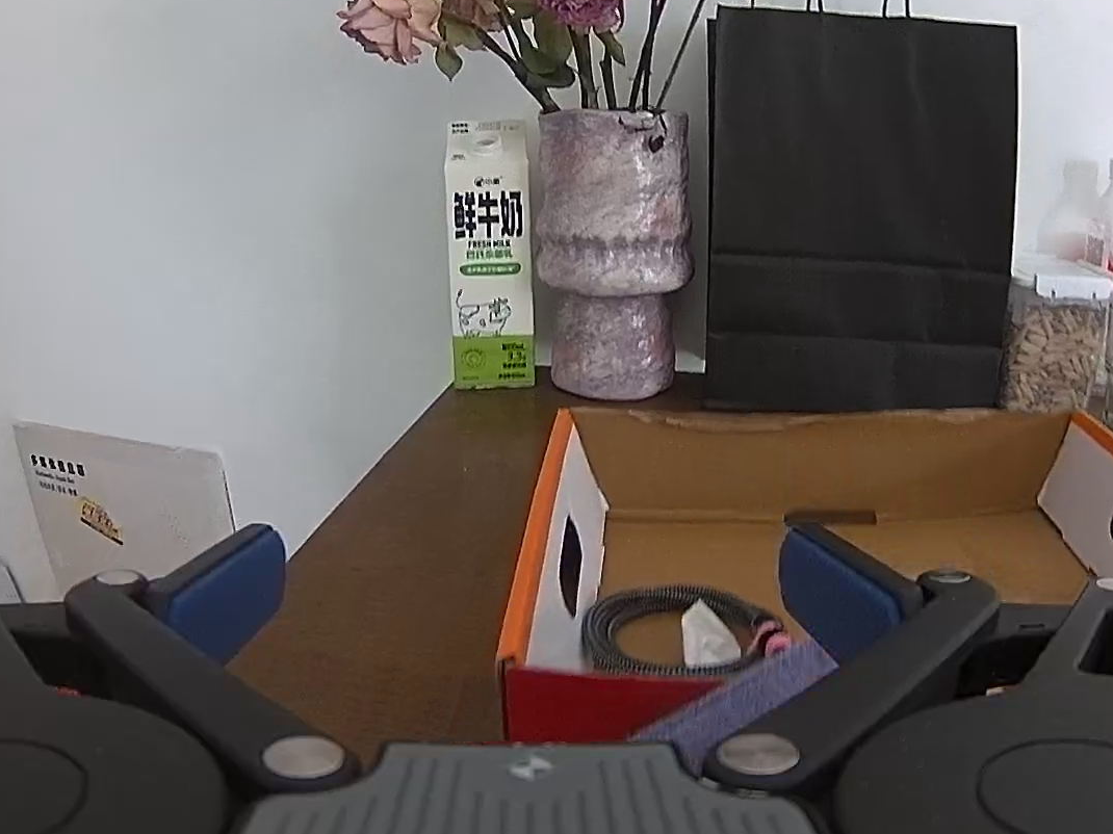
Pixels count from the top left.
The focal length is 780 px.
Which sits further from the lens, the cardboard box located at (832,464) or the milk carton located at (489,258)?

The milk carton sits farther back.

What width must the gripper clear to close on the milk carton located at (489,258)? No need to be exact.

Just about 7 cm.

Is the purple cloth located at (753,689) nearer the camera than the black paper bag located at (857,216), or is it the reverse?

The purple cloth is in front.

